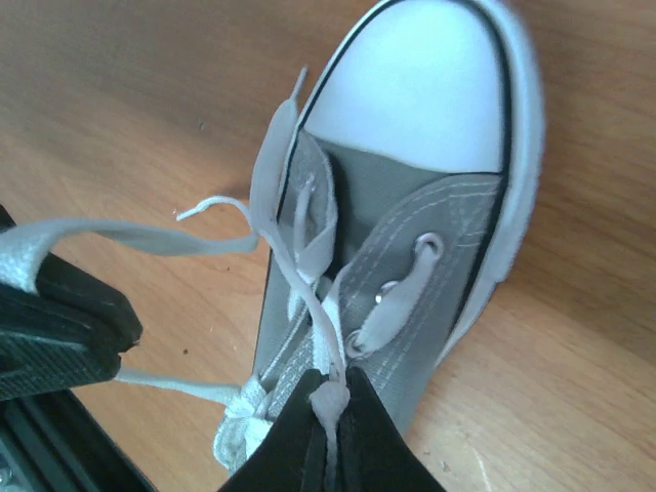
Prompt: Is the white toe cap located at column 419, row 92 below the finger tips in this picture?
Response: no

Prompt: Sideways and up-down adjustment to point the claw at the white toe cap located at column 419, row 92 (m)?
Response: 0.024 m right and 0.061 m up

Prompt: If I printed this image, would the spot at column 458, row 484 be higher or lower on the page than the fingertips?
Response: lower

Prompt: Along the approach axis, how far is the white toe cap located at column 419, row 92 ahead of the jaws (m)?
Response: 0.052 m

